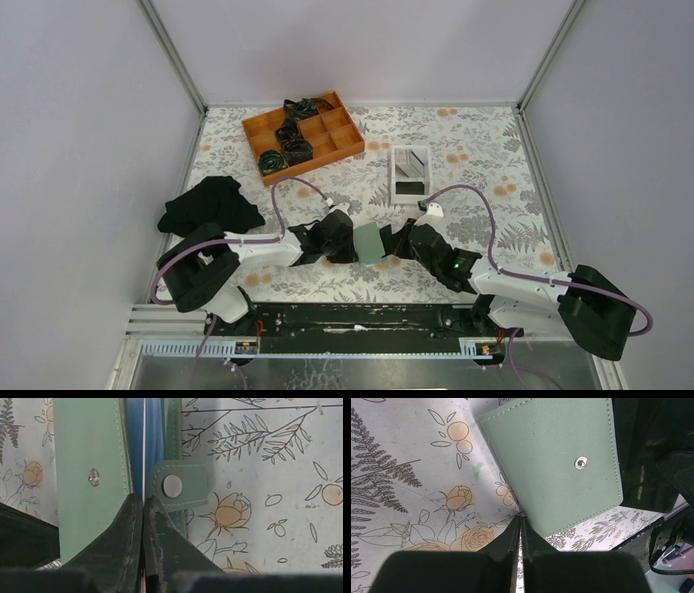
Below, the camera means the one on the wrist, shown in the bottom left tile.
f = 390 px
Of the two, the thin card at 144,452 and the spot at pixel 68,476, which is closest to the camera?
the thin card at 144,452
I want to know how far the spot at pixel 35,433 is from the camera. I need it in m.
about 0.258m
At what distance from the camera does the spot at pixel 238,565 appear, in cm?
about 19.5cm
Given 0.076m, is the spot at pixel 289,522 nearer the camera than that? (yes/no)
no
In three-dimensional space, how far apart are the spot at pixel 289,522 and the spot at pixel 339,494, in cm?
about 2.4cm
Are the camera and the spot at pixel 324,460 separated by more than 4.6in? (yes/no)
yes
